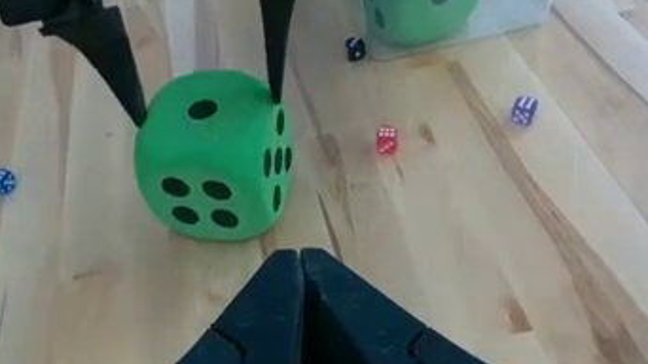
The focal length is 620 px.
(1) I want to know the distance between the gripper fingertips and the small blue die near (x=525, y=107).
Solution: 13.9 in
(2) Is the bright green die near (x=213, y=137) leftward or rightward of the gripper?
Solution: Left
(3) how far till the fingertips are even with the bright green die near (x=213, y=137)
Solution: 9.1 in
